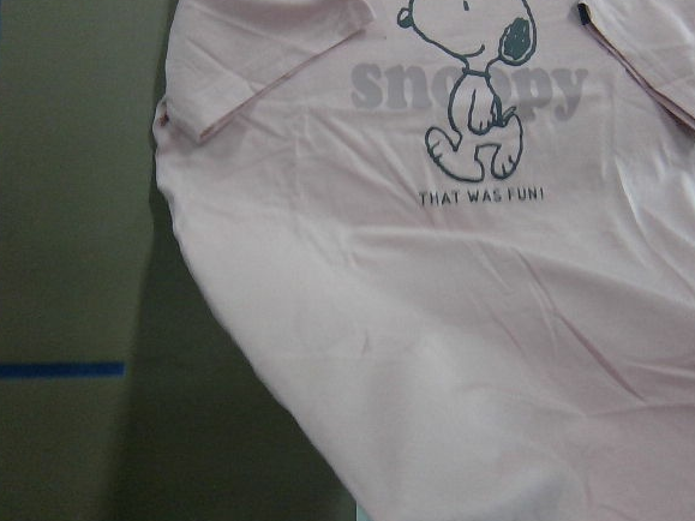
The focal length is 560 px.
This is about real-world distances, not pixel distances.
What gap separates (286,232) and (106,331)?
14.6 cm

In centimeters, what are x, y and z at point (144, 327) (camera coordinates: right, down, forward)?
(-14.6, 4.8, 40.1)

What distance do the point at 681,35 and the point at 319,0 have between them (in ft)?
1.089

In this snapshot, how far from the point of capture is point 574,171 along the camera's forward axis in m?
0.479

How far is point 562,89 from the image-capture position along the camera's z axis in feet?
1.570

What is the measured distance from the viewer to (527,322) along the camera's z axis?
45.3cm

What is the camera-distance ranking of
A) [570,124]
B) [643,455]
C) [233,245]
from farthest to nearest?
[570,124] → [643,455] → [233,245]

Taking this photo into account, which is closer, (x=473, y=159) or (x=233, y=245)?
(x=233, y=245)

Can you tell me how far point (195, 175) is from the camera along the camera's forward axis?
40.8 centimetres

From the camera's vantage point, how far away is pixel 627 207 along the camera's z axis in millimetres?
489

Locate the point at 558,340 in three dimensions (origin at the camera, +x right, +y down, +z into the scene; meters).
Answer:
(0.173, 0.066, 0.456)

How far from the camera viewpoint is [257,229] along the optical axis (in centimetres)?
41.1

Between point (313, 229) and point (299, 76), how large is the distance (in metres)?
0.116

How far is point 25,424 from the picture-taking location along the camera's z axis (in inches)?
15.08

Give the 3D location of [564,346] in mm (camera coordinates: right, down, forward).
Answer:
(178, 70, 456)

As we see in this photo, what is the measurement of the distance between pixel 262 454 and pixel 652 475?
1.014 feet

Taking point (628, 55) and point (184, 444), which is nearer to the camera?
point (184, 444)

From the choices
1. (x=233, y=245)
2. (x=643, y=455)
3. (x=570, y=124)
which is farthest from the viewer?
(x=570, y=124)

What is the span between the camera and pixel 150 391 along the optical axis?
40.2cm

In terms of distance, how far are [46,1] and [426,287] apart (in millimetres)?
340

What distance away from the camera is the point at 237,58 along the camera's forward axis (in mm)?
414

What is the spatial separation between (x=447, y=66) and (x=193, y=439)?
35.1cm
